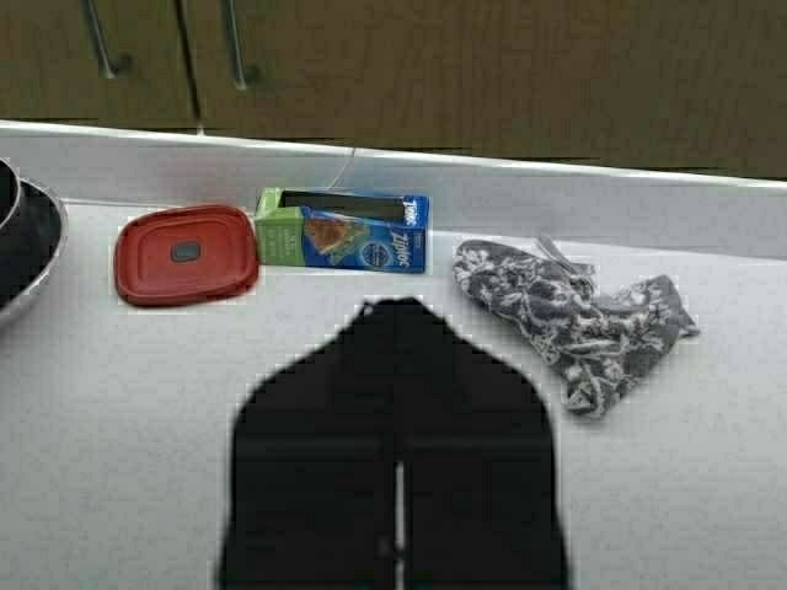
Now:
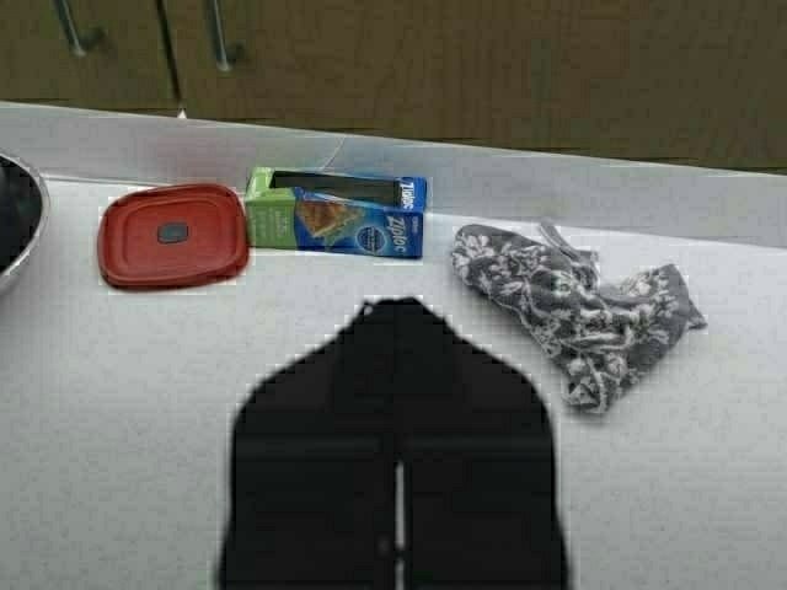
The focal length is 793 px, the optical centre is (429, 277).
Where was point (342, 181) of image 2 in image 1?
[348, 200]
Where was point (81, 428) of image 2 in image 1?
[100, 437]
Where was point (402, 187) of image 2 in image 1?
[405, 205]
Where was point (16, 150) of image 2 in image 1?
[36, 173]
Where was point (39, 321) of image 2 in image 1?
[59, 337]
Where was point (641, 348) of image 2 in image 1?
[636, 354]
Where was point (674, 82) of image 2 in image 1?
[654, 95]
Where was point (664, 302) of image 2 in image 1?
[658, 311]
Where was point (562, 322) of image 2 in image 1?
[560, 330]
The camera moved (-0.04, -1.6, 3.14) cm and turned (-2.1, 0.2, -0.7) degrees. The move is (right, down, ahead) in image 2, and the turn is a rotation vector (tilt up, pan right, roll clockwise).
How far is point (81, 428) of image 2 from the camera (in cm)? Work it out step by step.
Match in image 1: (100, 437)
Lens distortion: small
With the camera's turn undone = (100, 437) rotated by (2.1, -0.2, 0.7) degrees = (97, 403)
Shift in y = 403 - 428 = -25 px
Pixels from centre = 403 - 277 = 126 px
Depth = (focal length × move down - pixels from centre × move ahead) / shift = (793 × (-1.6) - 126 × 3.14) / (-25) = (-1268.8 - 395.64) / (-25) = -1664.44 / (-25) = 66.6 cm
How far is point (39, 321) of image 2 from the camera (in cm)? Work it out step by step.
Match in image 1: (59, 337)
Lens distortion: small
With the camera's turn undone = (59, 337) rotated by (2.1, -0.2, 0.7) degrees = (56, 303)
Shift in y = 303 - 321 = -18 px
Pixels from centre = 303 - 277 = 26 px
Depth = (focal length × move down - pixels from centre × move ahead) / shift = (793 × (-1.6) - 26 × 3.14) / (-18) = (-1268.8 - 81.64) / (-18) = -1350.44 / (-18) = 75.0 cm
